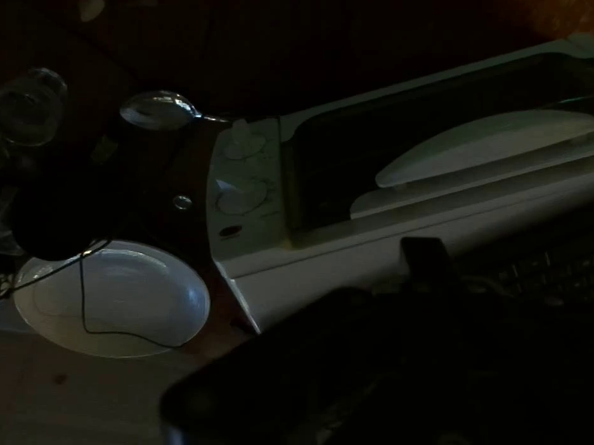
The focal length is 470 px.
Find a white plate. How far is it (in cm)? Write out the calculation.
Position in the image: (115, 300)
Edge pixels: (26, 322), (204, 282)
Span in pixels = sqrt((204 - 26)^2 + (322 - 282)^2) = 182 px
True span: about 22.5 cm
Distance = focal length * true span / span in pixels = 470 * 22.5 / 182 = 58.1 cm
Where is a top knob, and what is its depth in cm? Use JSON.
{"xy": [241, 197], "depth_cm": 35.4}
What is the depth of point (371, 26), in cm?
42.8
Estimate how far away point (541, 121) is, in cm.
28.8
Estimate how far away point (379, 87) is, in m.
0.468
